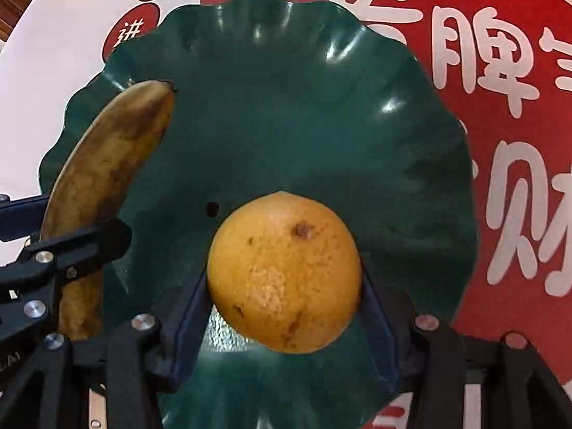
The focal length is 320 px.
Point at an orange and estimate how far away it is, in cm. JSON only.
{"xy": [282, 272], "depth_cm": 8.7}
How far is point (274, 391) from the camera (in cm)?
11.9
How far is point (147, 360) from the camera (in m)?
0.07
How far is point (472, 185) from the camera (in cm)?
11.4
